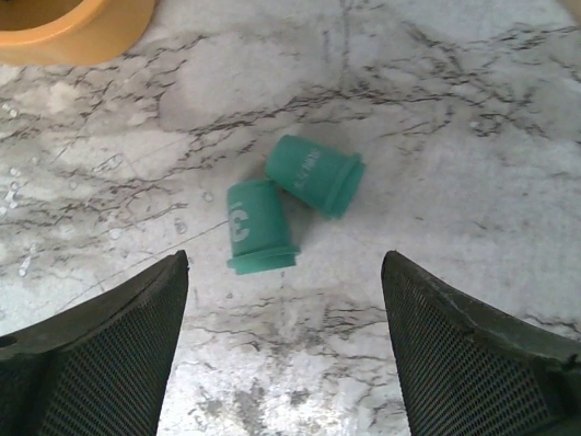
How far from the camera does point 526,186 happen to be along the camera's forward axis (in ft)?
0.741

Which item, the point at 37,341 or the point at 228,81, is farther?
the point at 228,81

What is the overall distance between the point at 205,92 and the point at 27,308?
0.154 meters

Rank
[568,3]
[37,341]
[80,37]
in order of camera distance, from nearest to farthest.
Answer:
[37,341]
[80,37]
[568,3]

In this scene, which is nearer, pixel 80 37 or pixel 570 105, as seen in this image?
pixel 80 37

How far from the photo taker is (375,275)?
0.230 m

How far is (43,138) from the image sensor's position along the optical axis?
0.234m

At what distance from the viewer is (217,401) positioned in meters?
0.234

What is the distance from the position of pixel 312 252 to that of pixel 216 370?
8.3 cm

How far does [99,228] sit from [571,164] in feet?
0.839

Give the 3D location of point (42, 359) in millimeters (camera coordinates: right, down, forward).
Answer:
(-39, 22, 66)

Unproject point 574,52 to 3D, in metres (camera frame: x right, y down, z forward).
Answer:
(0.150, -0.087, 0.223)

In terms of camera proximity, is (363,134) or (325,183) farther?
(363,134)

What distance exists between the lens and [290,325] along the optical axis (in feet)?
0.760

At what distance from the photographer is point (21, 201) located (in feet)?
0.771

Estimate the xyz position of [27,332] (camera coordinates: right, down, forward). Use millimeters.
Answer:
(-53, 23, 86)

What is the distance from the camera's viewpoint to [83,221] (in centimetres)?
23.4

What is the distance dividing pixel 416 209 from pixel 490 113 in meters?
0.064

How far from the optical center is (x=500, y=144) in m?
0.226

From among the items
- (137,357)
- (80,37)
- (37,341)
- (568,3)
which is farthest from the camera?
(568,3)

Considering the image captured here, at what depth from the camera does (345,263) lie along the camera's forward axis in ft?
0.755

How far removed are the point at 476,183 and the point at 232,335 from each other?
0.154 m

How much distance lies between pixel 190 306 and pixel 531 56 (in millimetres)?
225
